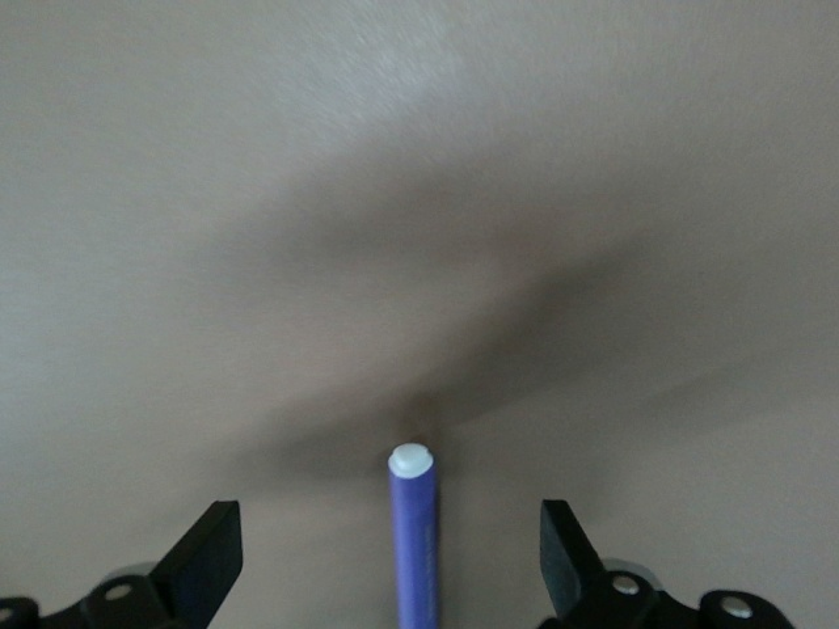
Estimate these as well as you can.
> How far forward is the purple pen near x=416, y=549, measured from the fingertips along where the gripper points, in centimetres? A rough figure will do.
Roughly 2 cm.
